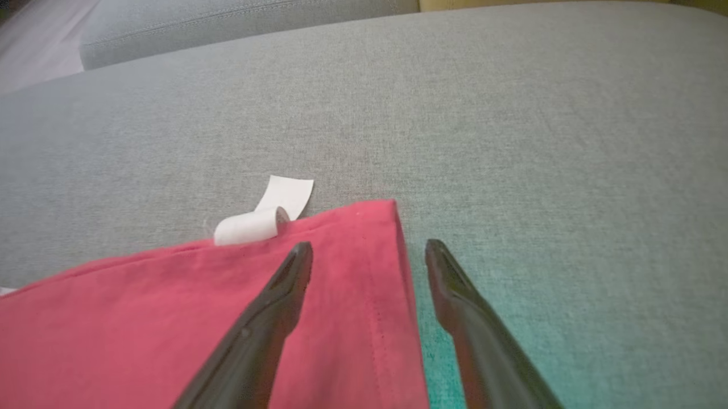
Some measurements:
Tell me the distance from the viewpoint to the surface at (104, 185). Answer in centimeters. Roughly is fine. 17cm, roughly.
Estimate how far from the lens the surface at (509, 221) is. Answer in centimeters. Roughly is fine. I'd say 13cm.
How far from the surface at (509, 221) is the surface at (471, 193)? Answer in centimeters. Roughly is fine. Around 2cm, point to point.
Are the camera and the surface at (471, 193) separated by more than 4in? yep
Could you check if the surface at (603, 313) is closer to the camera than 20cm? yep
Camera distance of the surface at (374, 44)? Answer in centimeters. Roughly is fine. The surface at (374, 44) sits about 22cm away.
